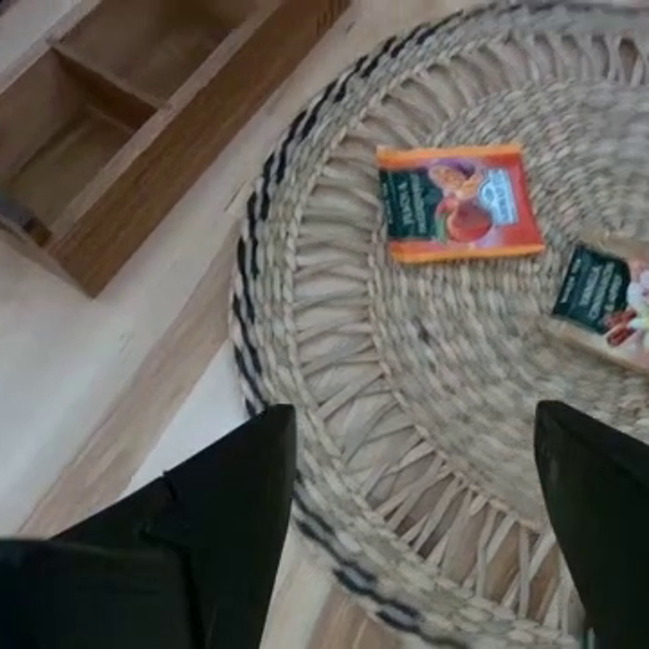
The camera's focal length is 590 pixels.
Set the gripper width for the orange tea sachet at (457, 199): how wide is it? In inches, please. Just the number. 2.8
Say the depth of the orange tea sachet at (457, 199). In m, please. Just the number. 0.287
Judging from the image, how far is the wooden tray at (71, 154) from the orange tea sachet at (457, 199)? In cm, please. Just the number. 19.3
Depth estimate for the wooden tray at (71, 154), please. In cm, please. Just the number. 29.0
